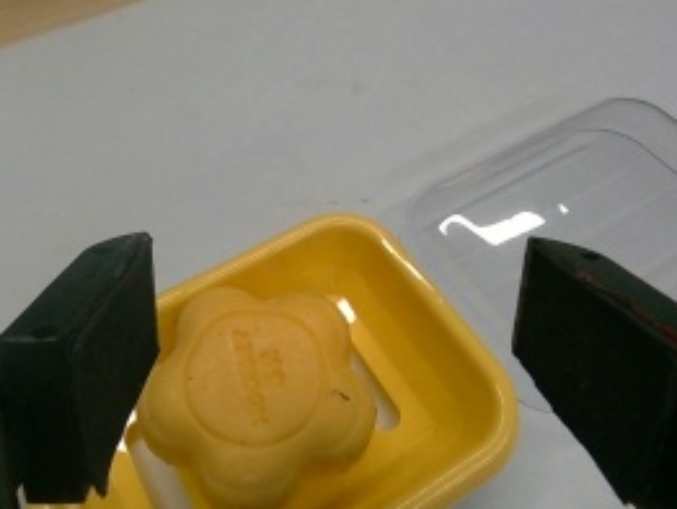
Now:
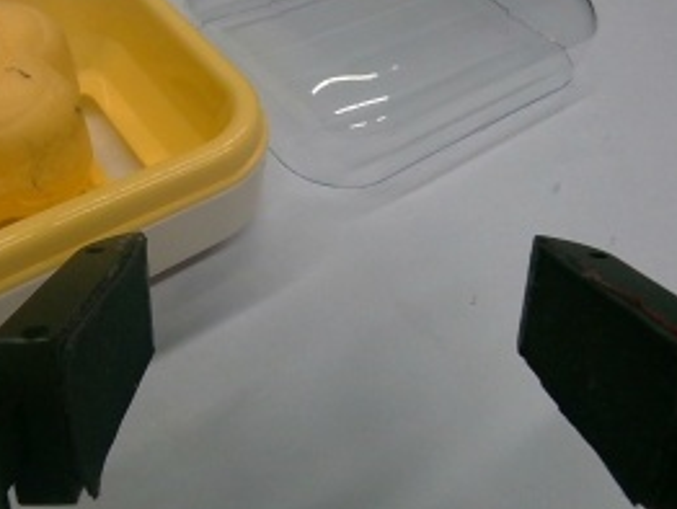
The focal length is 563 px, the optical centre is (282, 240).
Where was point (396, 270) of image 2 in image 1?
[610, 508]
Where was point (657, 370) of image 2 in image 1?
on the gripper
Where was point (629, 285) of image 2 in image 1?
on the gripper
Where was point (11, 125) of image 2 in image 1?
[339, 444]
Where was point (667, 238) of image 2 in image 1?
out of view
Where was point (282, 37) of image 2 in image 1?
[483, 232]
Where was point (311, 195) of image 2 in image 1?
[528, 421]
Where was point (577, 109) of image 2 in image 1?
out of view
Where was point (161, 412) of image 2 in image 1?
out of view
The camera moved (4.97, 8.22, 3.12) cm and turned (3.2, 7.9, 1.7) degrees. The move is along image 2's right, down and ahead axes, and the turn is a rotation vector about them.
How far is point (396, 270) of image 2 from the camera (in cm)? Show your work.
Same point in image 1: (610, 508)
Lens distortion: small
With the camera's turn undone = (610, 508) rotated by (-3.2, -7.9, -1.7) degrees = (528, 519)
Shift in y = 519 - 270 = 249 px
Pixels from centre = 519 - 240 = 279 px
Depth = (focal length * move down - pixels from centre * move ahead) / shift = (563 * 8.22 - 279 * 3.12) / 249 = (4627.86 - 870.48) / 249 = 3757.38 / 249 = 15.1 cm
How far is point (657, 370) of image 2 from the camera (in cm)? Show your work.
Same point in image 1: it moves with the camera, so can't triangulate
Depth ~ 6.8 cm
